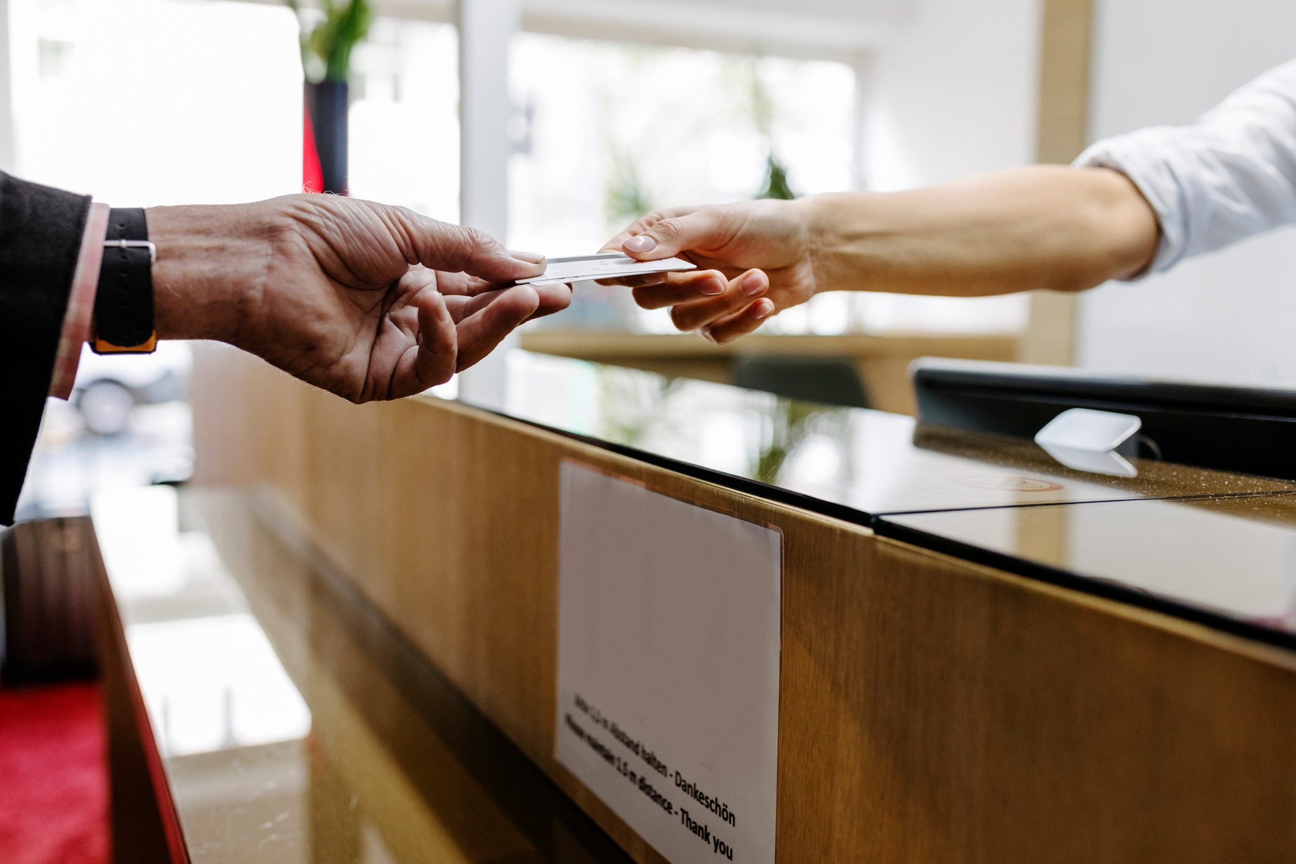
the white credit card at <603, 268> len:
8.0 cm.
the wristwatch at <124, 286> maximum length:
6.0 cm.
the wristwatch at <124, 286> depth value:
62.0 cm.
